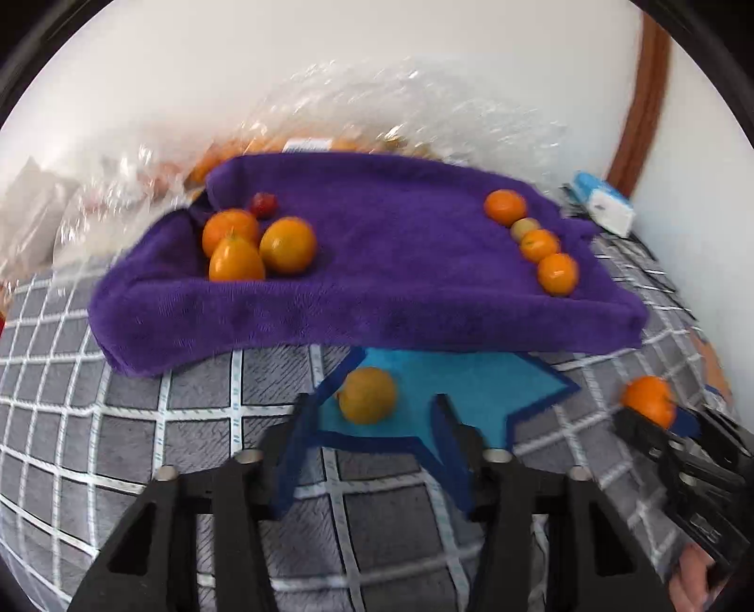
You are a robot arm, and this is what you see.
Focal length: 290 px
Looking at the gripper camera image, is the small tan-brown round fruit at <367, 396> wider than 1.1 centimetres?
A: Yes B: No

A

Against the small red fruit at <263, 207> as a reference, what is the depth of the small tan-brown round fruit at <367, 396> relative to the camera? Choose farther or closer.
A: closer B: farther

A

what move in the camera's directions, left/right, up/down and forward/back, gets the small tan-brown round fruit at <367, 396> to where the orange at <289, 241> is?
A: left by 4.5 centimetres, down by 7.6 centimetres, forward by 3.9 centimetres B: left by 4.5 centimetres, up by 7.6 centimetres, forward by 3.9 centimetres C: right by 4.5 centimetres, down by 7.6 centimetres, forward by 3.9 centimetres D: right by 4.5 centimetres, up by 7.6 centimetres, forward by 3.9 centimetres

B

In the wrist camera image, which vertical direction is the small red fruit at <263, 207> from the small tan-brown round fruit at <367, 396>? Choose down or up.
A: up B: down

A

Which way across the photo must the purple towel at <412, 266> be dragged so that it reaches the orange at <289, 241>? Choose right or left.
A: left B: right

A

